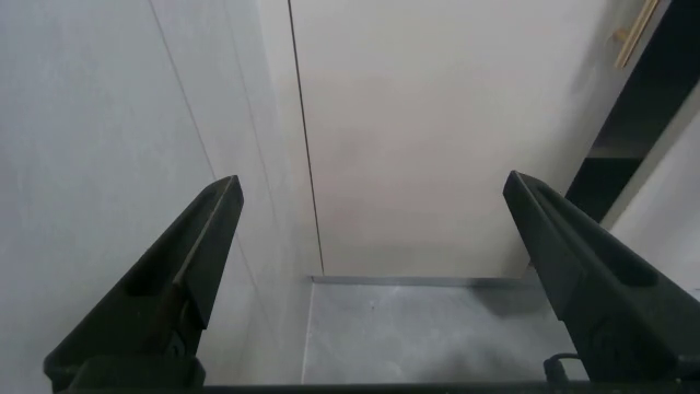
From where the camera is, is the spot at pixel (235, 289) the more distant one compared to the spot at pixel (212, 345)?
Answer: yep
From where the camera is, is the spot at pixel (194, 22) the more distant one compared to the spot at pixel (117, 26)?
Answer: yep
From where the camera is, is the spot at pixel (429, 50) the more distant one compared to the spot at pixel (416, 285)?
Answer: nope
